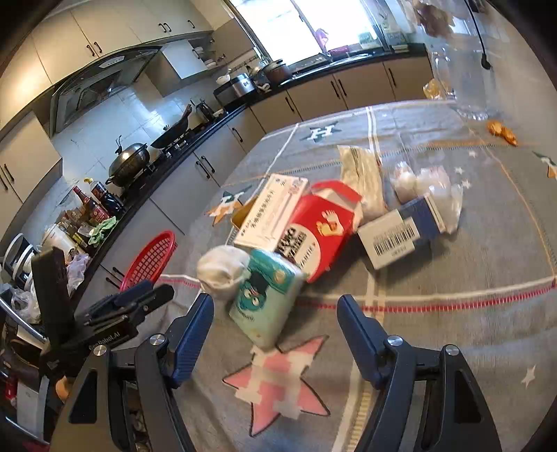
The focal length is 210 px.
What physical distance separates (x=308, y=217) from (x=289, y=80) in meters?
1.87

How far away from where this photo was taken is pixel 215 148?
4.022 ft

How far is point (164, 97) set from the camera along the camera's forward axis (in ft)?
4.51

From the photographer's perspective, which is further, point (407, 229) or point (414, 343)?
point (407, 229)

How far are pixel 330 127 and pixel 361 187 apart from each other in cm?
31.2

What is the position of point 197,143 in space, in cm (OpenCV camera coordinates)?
(-45.6, -57.0, 110.0)

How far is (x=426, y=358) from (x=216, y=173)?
1328 millimetres

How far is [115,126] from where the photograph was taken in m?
1.05

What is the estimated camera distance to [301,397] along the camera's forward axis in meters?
0.13

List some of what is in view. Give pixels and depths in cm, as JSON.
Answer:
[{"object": "tabletop", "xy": [453, 296], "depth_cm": 12.1}, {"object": "green pack", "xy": [266, 299], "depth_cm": 16.8}]

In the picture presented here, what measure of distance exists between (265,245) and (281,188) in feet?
0.25

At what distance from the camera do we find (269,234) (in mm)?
225

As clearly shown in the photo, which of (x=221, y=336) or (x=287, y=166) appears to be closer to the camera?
(x=221, y=336)

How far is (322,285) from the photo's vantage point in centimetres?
19.3

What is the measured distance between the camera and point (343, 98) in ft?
3.93

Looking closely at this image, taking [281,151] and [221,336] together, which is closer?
[221,336]

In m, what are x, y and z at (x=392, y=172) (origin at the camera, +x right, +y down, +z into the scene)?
(0.159, -0.091, 0.246)

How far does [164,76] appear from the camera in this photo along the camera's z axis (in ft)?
3.85
